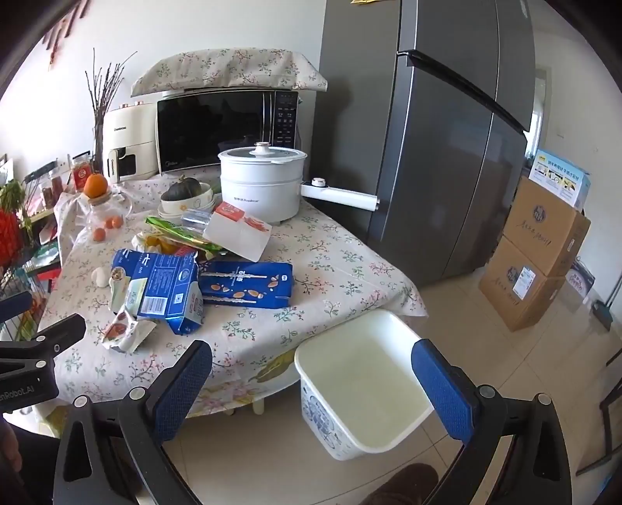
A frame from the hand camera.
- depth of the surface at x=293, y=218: 657 millimeters.
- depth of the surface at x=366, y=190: 686 millimeters.
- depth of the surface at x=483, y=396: 60 millimeters.
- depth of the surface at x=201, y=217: 496 millimeters.
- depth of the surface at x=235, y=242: 419 millimeters.
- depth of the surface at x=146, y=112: 523 millimeters.
